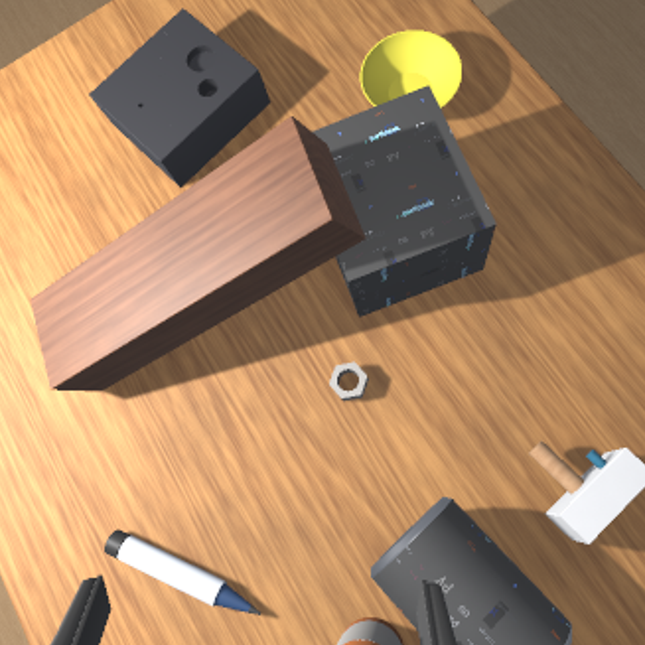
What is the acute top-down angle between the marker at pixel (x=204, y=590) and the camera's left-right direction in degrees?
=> approx. 23 degrees
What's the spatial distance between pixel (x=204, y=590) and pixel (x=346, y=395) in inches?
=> approx. 6.7 inches
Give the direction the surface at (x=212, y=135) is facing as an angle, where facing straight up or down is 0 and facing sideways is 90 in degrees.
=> approx. 90 degrees
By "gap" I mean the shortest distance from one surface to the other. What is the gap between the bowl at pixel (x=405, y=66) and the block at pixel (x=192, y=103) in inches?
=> approx. 3.2 inches
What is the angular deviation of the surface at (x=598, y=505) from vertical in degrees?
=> approx. 90 degrees
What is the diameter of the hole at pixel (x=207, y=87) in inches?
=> approx. 0.7 inches
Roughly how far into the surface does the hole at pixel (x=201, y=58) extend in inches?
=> approx. 0.3 inches
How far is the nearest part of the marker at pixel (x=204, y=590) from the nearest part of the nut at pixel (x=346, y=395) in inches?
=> approx. 6.1 inches
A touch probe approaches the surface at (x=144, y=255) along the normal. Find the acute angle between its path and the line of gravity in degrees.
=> approx. 21 degrees
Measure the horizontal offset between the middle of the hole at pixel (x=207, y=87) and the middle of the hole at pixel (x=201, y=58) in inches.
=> approx. 1.2 inches
